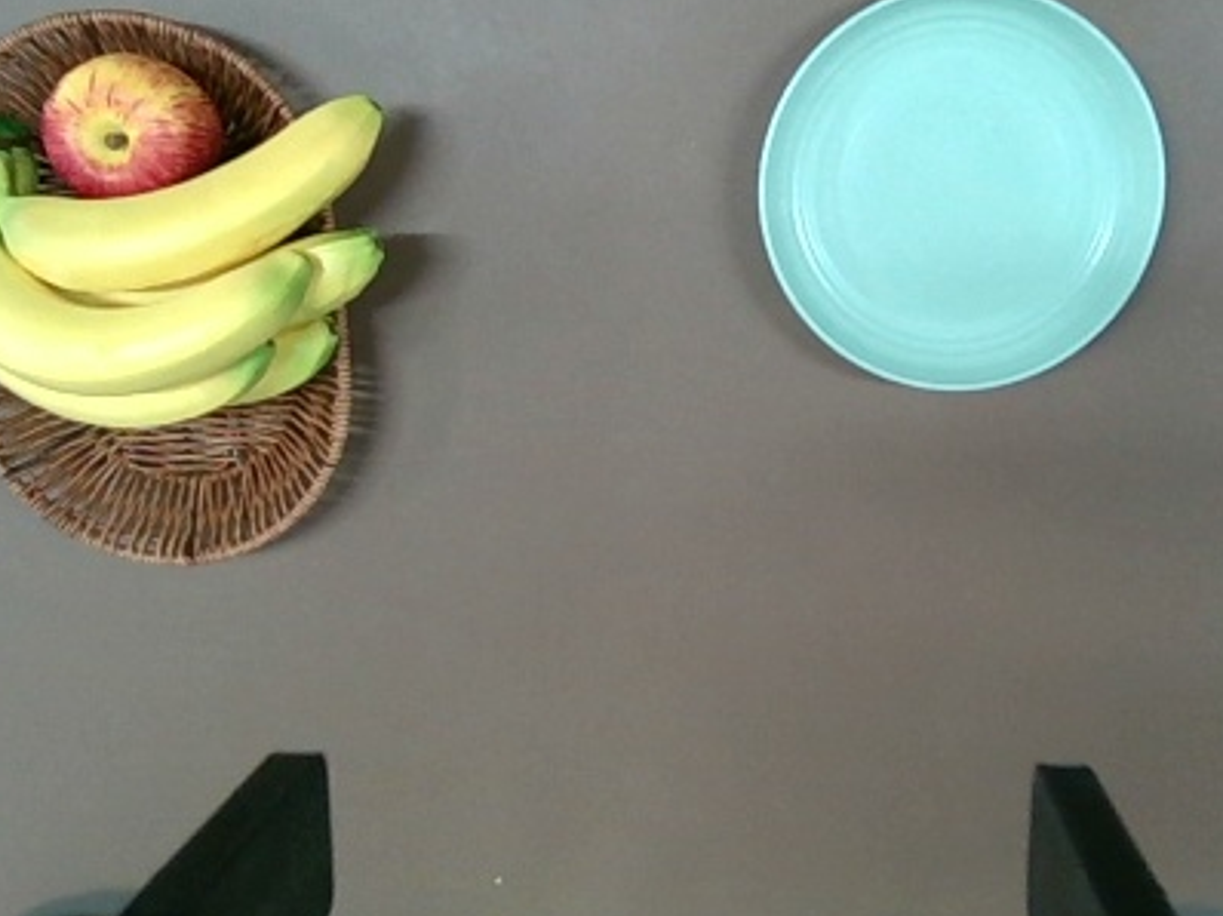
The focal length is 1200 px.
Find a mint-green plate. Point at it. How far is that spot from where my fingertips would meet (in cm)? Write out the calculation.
Where the fingertips would meet: pixel (681, 832), depth ≈ 16.4 cm
Mint-green plate: pixel (963, 161), depth ≈ 60.0 cm
Forward = object depth − fingertip depth = 60.0 − 16.4 = 43.6 cm
Right of the fingertips ≈ 11.4 cm
Down from the fingertips ≈ -17.3 cm
Straight-line distance = √(forward² + right² + down²) = √(43.6² + 11.4² + (-17.3)²) = 48.3 cm
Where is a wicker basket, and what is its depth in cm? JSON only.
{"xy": [210, 490], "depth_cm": 63.7}
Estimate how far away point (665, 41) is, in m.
0.593
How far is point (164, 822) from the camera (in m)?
0.694
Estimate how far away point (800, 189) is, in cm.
59.9
